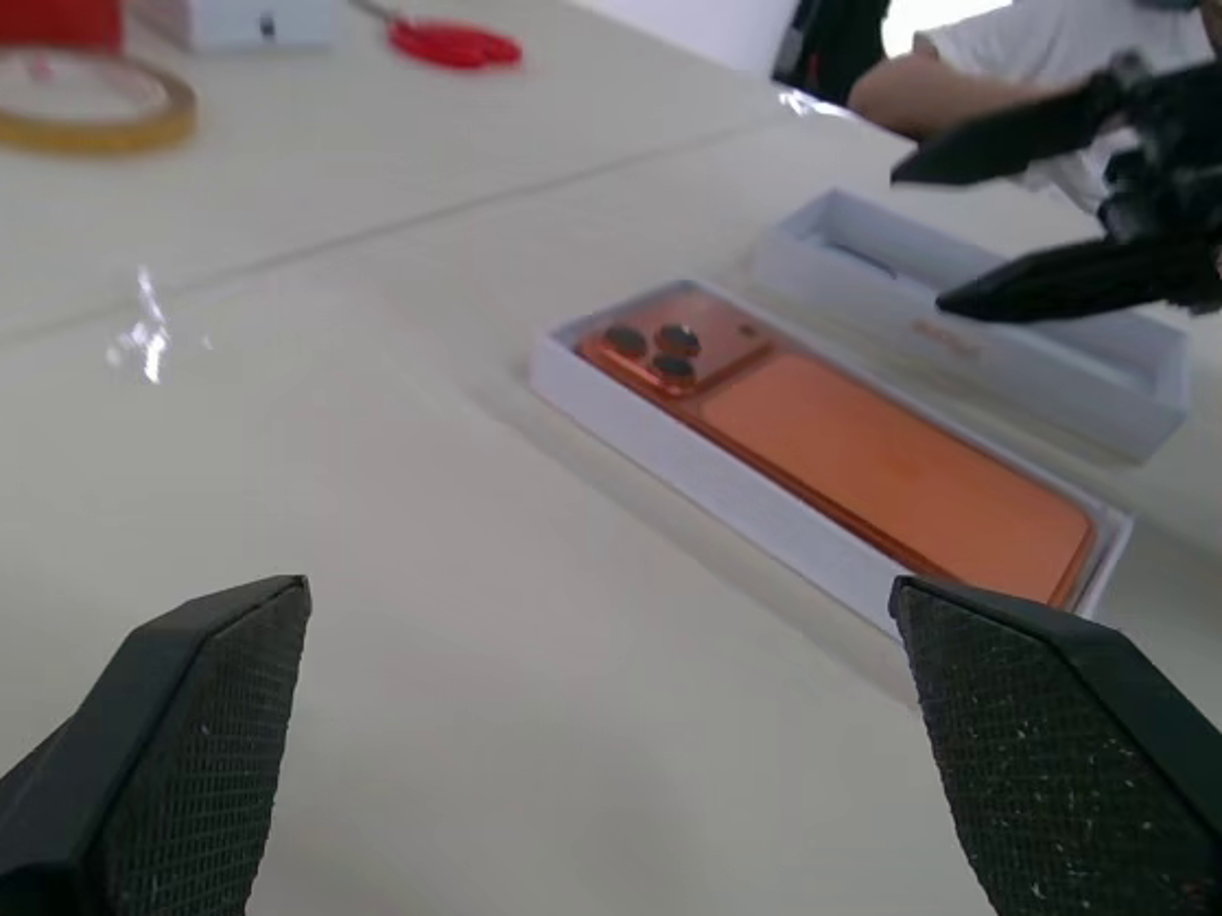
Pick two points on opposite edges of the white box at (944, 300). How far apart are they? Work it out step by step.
Actual span ~ 18.3 cm
Edge pixels: (780, 226), (1188, 410)
Apparent span = sqrt((1188 - 780)**2 + (410 - 226)**2) = 448 px
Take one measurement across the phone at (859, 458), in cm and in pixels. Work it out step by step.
Actual span ~ 15.8 cm
Edge pixels: (617, 317), (1076, 584)
Apparent span = sqrt((1076 - 617)**2 + (584 - 317)**2) = 531 px
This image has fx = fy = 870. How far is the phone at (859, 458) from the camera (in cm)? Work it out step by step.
Depth = focal length * actual span / apparent span = 870 * 15.8 / 531 = 25.9 cm
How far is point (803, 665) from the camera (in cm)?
21.5
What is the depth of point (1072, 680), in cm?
7.0
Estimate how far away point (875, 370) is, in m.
0.349
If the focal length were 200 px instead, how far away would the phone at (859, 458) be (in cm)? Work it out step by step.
Depth = focal length * actual span / apparent span = 200 * 15.8 / 531 = 6.0 cm
